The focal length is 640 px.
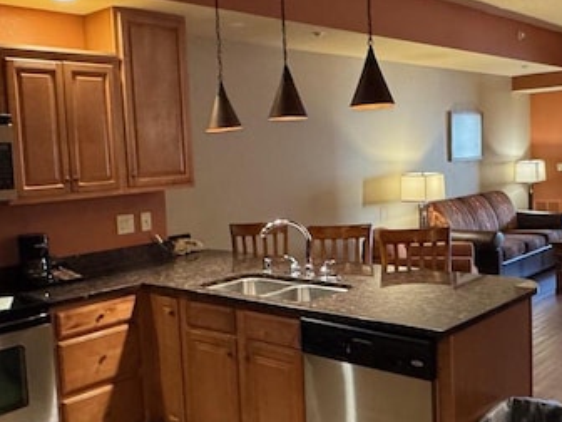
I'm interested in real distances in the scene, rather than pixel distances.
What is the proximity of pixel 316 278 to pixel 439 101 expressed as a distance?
454 cm

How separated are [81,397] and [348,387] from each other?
143cm

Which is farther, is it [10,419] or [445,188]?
[445,188]

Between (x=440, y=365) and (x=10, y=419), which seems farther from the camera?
(x=10, y=419)

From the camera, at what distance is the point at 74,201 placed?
3670mm

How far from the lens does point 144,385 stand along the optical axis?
3.43m

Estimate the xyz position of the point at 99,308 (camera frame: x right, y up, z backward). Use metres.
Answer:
(-0.91, -0.49, -3.21)

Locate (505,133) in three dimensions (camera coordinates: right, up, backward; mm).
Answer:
(2986, 1032, -8440)

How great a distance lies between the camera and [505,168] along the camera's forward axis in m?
8.41

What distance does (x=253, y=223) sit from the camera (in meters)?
4.47

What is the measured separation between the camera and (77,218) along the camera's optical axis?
3.69 metres

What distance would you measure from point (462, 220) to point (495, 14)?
212 centimetres

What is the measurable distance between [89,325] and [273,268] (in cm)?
101

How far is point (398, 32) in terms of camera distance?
197 inches

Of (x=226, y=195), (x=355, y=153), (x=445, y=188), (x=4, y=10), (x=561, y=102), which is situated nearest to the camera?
(x=4, y=10)

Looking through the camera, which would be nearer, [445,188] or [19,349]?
[19,349]

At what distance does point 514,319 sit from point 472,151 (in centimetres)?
537

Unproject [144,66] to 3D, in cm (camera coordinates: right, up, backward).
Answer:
(-77, 82, -361)

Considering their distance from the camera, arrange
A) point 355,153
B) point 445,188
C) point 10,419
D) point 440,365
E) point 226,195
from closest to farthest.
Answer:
1. point 440,365
2. point 10,419
3. point 226,195
4. point 355,153
5. point 445,188

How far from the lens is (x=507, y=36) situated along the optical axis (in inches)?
253

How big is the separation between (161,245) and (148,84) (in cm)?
105

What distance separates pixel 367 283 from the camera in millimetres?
3053

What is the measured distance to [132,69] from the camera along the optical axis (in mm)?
3557
